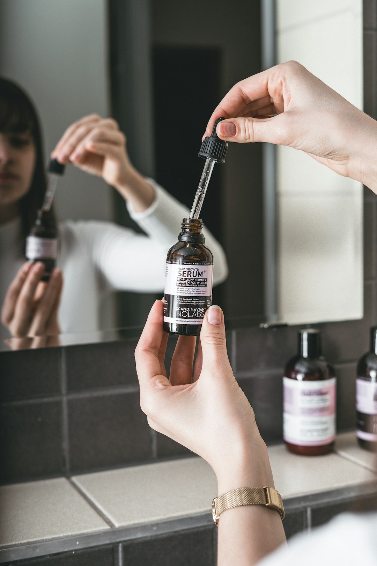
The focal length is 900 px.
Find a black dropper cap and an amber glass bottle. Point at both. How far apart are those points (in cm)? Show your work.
Black dropper cap: at (214, 146), depth: about 81.8 cm
Amber glass bottle: at (308, 398), depth: about 108.6 cm
Offset in the image plane: about 28.9 cm
Depth offset = 108.6 - 81.8 = 26.8 cm
Total distance = sqrt(offset in the image plane^2 + depth offset^2) = sqrt(28.9^2 + 26.8^2) = 39.4 cm
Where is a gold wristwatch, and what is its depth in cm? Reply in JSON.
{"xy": [247, 500], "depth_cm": 73.2}
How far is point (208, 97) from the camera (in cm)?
108.0
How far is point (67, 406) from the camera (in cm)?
105.6
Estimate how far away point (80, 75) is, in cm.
101.6
